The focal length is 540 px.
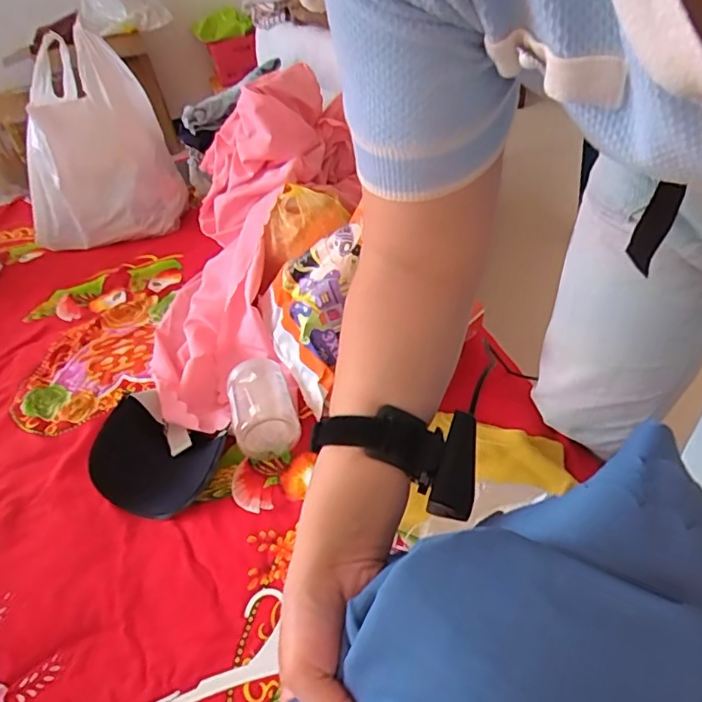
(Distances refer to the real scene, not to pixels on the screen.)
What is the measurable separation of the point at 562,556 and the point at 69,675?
542mm

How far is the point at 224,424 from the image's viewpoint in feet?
2.422

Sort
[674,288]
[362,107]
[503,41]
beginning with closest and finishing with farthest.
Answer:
[503,41] → [362,107] → [674,288]

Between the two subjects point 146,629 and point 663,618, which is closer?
point 663,618

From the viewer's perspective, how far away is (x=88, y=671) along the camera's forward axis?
1.831 ft

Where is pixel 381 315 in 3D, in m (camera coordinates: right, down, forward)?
(0.020, -0.024, 0.359)

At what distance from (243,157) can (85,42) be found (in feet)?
1.366

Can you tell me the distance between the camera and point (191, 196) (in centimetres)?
126.6

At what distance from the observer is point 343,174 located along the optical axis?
1.002 meters

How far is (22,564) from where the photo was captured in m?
0.642

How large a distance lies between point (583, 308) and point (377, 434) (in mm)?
343

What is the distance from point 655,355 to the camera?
54.8cm

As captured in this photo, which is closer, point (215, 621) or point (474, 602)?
point (474, 602)

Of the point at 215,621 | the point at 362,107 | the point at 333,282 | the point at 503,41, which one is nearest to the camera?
the point at 503,41

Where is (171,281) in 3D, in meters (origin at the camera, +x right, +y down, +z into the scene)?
(-0.355, -0.138, 1.051)

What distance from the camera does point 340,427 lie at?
0.354m

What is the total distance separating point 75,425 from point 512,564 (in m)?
0.713

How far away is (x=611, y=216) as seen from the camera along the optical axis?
493mm

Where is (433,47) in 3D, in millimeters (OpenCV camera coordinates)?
(40, -146, 252)

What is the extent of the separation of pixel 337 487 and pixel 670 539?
0.594 ft

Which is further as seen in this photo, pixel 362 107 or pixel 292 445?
pixel 292 445

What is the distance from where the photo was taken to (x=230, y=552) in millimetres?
630

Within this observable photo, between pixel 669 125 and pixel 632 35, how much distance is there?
4.6cm
